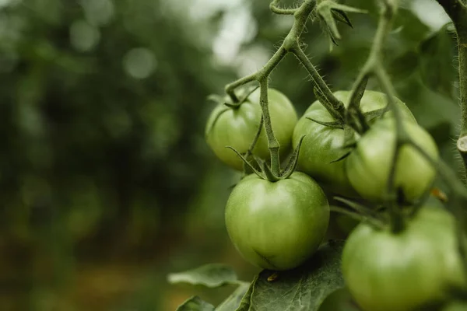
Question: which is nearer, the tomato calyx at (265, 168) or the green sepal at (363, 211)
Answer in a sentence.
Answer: In this photo, of the tomato calyx at (265, 168) and the green sepal at (363, 211), the one closer to the camera is the green sepal.

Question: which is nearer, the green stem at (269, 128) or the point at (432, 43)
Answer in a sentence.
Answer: In this photo, of the green stem at (269, 128) and the point at (432, 43), the one closer to the camera is the green stem at (269, 128).

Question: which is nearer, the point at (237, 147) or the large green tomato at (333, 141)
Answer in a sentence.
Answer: In this photo, of the point at (237, 147) and the large green tomato at (333, 141), the one closer to the camera is the large green tomato at (333, 141).

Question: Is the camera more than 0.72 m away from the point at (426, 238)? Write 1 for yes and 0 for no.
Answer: 0

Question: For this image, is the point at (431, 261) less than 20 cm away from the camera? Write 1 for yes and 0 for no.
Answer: 0

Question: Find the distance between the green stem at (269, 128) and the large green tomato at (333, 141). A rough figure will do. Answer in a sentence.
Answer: The segment joining the green stem at (269, 128) and the large green tomato at (333, 141) has a length of 0.04 m.

